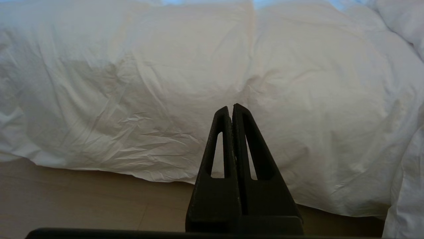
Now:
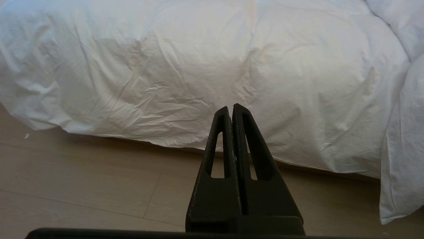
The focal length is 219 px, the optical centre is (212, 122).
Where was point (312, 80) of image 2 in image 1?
[323, 115]
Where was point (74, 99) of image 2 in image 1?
[42, 128]
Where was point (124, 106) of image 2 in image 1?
[100, 138]
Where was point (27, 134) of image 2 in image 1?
out of view
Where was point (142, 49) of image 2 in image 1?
[118, 74]
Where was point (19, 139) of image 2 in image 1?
out of view
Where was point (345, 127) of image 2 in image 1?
[362, 169]
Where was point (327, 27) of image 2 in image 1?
[340, 48]
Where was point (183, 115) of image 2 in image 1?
[169, 150]
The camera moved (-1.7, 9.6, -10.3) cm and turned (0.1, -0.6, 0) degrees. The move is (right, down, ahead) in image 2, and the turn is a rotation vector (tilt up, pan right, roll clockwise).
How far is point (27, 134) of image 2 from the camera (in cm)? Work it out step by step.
Match in image 1: out of view, so can't triangulate
Depth ≈ 105.2 cm
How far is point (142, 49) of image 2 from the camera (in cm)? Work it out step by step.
Match in image 1: (118, 74)
Lens distortion: small
Corrected for the turn = (118, 74) rotated by (-0.1, 0.6, 0) degrees = (121, 75)
Disparity in y = 75 - 49 = 26 px
Pixels from centre = 75 - 122 = -47 px
Depth = (focal length * move down - pixels from centre * move ahead) / disparity = (219 * 9.6 - (-47) * (-10.3)) / 26 = (2102.4 - 484.1) / 26 = 1618.3 / 26 = 62.2 cm
